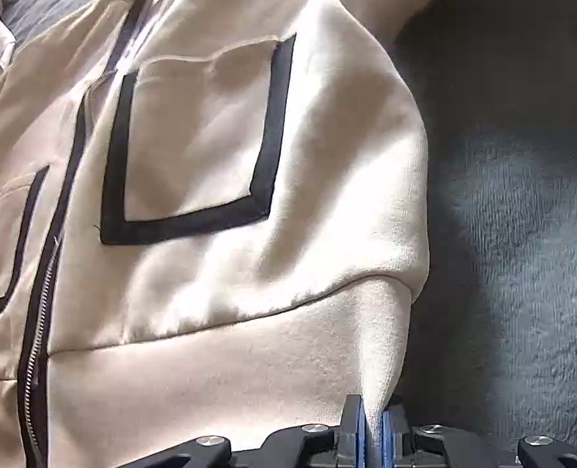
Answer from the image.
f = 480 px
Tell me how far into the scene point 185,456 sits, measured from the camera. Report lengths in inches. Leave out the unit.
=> 3
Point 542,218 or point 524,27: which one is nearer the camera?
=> point 542,218
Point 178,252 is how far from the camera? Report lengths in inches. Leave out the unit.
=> 10
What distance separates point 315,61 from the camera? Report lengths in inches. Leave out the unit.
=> 9
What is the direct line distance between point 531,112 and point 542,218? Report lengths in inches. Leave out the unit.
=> 3
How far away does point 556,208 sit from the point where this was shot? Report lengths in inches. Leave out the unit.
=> 8
